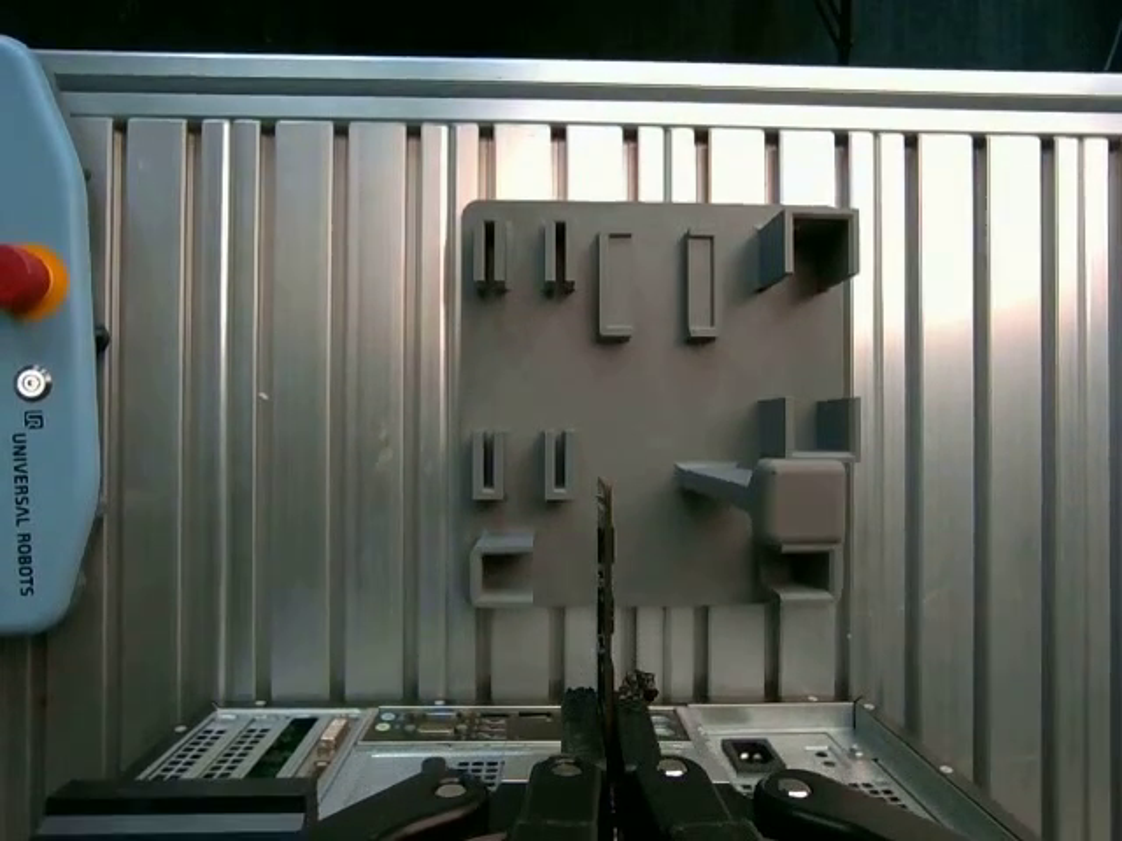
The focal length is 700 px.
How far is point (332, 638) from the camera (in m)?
0.372
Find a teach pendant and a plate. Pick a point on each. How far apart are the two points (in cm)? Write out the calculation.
Teach pendant: at (35, 349), depth ≈ 33.4 cm
Plate: at (649, 377), depth ≈ 37.3 cm
Offset in the image plane ≈ 30.3 cm
Depth offset = 37.3 - 33.4 = 3.9 cm
Distance = √(offset in the image plane² + depth offset²) = √(30.3² + 3.9²) = 30.5 cm
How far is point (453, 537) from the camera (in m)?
0.374
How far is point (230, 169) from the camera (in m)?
0.374
